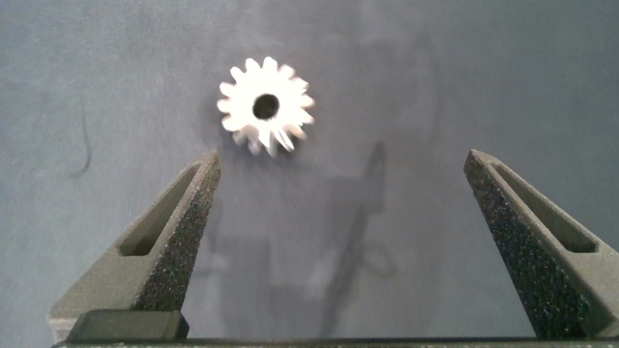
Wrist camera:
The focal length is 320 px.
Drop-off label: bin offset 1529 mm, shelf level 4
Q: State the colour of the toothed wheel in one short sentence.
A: The toothed wheel is white.
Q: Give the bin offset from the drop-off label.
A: 1529 mm
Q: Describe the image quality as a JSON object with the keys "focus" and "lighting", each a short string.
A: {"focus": "somewhat soft", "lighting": "uneven, with the gear looking bright and faint shadows on the surface"}
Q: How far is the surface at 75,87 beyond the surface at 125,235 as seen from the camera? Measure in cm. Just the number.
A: 9.3
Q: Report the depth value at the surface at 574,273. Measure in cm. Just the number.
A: 7.1
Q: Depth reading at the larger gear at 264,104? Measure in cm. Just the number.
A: 17.6
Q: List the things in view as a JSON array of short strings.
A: ["white gear", "two gripper fingers", "dark grey surface"]
